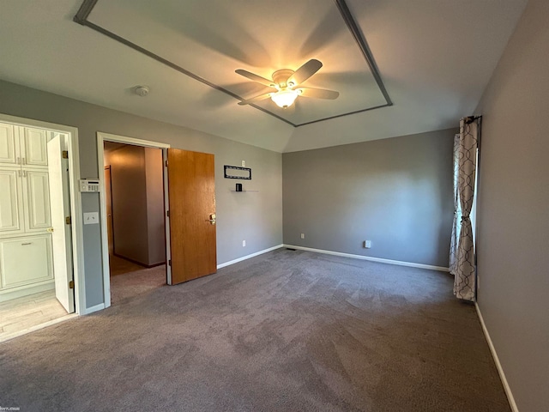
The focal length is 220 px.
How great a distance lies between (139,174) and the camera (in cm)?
439

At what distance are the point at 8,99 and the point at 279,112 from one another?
123 inches

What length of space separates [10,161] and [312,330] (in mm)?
4258

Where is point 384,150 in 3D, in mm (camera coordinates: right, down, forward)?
(2145, -1077, 4344)

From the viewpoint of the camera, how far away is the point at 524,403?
129 centimetres

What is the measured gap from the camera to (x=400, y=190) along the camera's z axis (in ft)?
13.9

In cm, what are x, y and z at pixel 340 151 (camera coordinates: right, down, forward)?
(143, -119, 486)

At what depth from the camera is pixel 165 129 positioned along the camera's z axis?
3352 mm

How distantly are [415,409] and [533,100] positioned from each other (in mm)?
2010

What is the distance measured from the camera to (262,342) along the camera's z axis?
2.10 metres

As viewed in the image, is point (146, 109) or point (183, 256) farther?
point (183, 256)

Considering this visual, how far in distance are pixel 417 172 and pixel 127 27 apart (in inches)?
176

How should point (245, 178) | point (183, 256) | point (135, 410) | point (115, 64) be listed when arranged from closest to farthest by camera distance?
point (135, 410) < point (115, 64) < point (183, 256) < point (245, 178)

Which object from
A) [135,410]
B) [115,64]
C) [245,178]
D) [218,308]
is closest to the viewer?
[135,410]

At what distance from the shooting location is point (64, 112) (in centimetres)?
243

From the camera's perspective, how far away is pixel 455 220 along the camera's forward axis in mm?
3529

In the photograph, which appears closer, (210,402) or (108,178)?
(210,402)

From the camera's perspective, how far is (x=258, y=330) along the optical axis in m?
2.26

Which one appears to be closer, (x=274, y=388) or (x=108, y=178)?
(x=274, y=388)

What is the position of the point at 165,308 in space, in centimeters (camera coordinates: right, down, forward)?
(-133, 125, 273)

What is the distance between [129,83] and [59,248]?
2.18 m

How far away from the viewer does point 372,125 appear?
402 cm

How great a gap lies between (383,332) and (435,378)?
0.58 m
